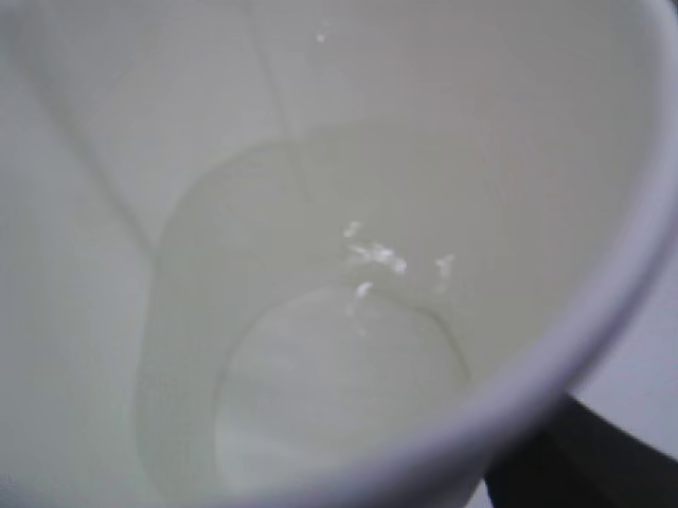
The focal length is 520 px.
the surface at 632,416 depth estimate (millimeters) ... 266
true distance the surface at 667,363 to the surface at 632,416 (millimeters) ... 38
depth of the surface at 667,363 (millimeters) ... 281
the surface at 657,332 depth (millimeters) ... 295
